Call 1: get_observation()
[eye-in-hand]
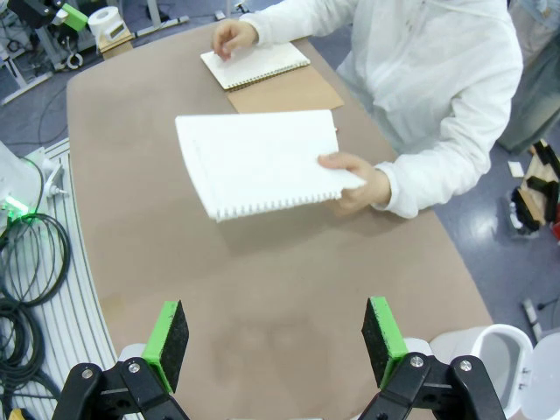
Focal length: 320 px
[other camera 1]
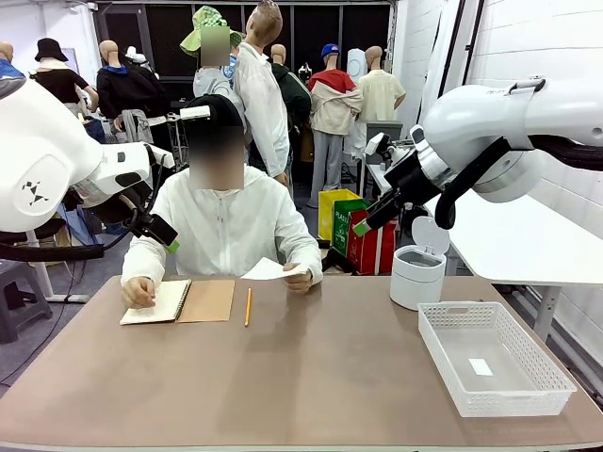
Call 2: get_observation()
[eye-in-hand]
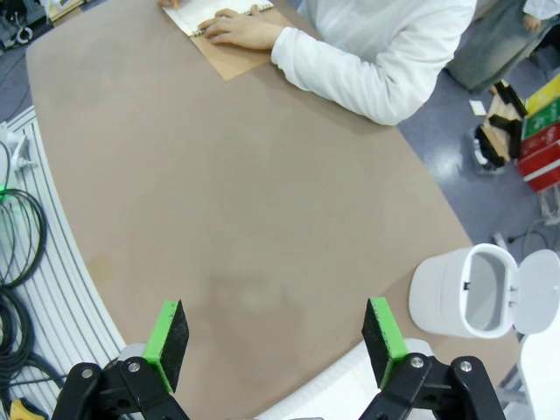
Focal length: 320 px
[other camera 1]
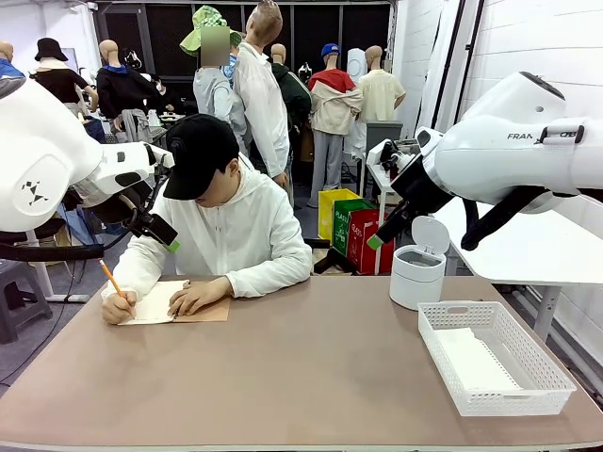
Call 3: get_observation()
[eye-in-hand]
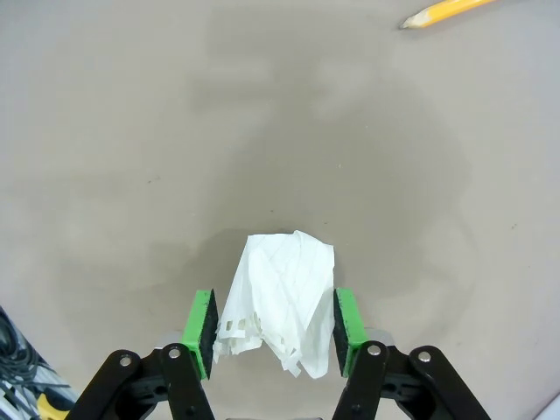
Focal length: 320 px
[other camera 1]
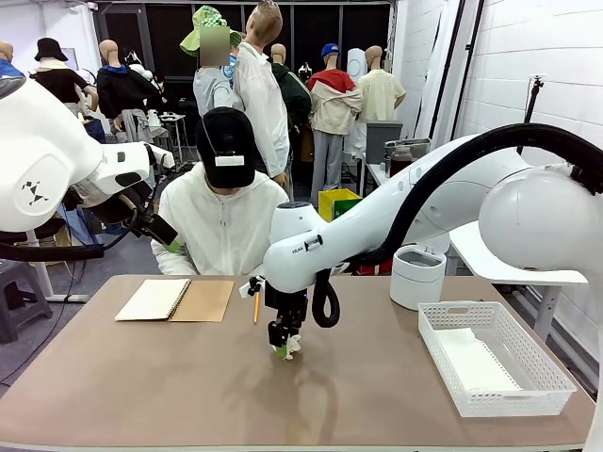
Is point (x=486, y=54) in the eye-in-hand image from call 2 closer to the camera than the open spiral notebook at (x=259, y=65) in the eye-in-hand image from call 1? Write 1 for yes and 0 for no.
0
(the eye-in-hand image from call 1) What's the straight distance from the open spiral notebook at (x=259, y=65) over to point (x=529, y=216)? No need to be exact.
167 centimeters
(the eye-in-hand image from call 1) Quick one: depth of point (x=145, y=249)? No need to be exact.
48 centimeters
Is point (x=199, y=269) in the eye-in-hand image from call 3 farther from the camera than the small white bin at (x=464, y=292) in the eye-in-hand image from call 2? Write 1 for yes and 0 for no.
0
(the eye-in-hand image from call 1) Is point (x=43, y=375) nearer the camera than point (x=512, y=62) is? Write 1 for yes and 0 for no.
0
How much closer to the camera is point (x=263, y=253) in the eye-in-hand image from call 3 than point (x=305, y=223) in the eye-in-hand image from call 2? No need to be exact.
36 centimeters
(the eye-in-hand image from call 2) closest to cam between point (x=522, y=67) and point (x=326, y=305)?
Point (x=326, y=305)
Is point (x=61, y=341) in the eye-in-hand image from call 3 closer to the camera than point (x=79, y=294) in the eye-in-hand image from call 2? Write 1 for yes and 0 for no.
1
